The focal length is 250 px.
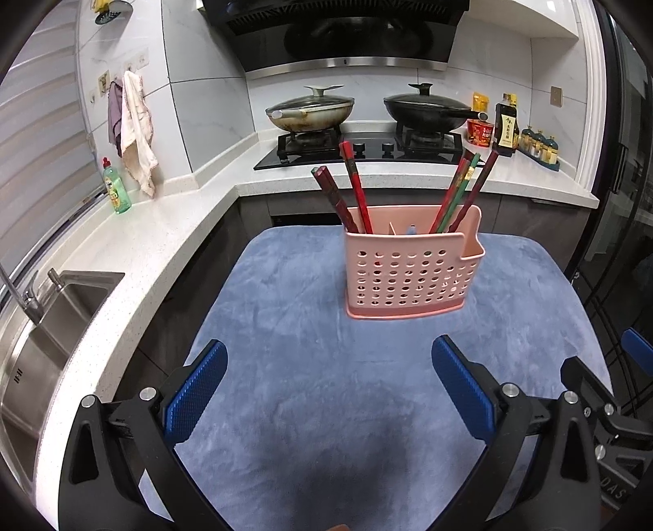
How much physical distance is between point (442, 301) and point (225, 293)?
13.89 inches

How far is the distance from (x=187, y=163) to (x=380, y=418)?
782 millimetres

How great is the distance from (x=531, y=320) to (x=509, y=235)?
250 mm

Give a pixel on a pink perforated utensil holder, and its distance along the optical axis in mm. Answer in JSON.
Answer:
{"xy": [410, 265], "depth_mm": 281}

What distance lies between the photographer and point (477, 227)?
29.5 cm

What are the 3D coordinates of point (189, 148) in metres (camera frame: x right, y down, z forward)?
(-0.417, -0.355, 0.621)

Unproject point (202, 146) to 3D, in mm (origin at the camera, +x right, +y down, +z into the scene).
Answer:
(-408, -389, 683)

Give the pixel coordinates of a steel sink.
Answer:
(44, 326)

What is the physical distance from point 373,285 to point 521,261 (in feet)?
1.176

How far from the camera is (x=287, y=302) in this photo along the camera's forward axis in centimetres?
38.5

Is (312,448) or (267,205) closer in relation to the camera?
(312,448)

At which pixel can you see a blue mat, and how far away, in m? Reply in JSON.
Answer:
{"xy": [326, 387], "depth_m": 0.275}

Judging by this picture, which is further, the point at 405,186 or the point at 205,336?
the point at 405,186

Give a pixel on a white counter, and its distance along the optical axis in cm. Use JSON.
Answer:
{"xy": [134, 253], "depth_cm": 44.8}

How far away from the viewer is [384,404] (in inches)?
9.94

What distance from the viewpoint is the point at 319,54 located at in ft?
2.508

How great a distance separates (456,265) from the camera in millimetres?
283

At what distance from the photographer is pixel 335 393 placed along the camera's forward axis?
269 millimetres

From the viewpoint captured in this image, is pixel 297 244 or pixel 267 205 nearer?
pixel 297 244

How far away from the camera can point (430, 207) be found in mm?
297

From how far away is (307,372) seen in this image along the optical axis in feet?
0.962
